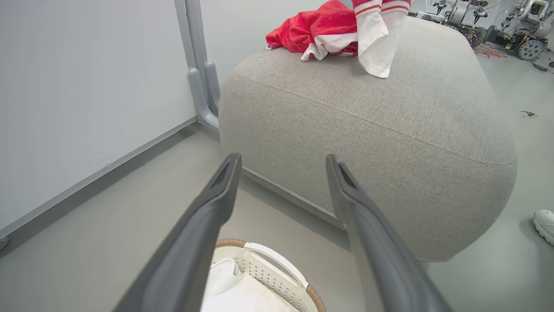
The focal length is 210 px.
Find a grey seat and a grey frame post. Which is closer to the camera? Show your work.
Grey seat: pixel (368, 121), depth: about 33.2 cm
Grey frame post: pixel (199, 65), depth: about 66.7 cm
Comparison: 33.2 < 66.7
Closer to the camera: grey seat
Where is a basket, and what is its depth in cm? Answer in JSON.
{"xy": [268, 266], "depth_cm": 35.8}
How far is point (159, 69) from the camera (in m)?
0.56
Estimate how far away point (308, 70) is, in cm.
39.8
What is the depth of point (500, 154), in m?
0.28
